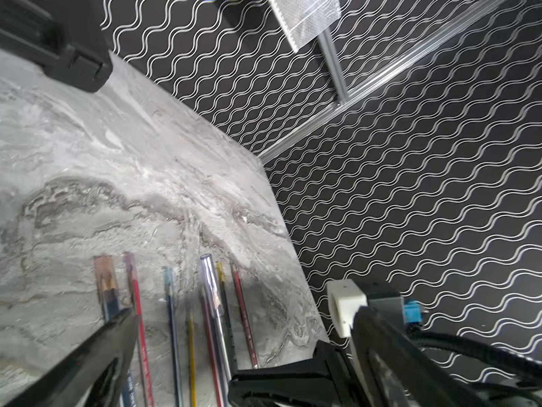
depth reading for the point at (7, 51):
239 mm
proximity winner the point at (306, 343) vs the point at (11, 270):
the point at (11, 270)
the point at (510, 226) observed depth:
631 mm
the point at (277, 372) distance from lens:
197 mm
depth at the point at (501, 299):
616 mm
